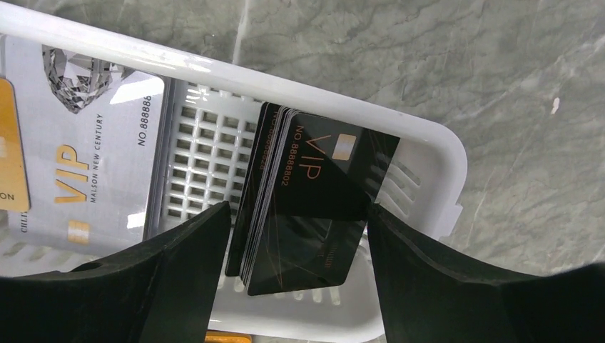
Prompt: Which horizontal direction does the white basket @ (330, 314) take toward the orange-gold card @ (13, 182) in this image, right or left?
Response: left

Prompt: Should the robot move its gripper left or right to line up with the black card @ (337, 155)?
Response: right

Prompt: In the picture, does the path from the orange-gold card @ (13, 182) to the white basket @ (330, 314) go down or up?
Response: down

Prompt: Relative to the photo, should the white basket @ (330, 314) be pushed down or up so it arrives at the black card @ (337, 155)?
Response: up

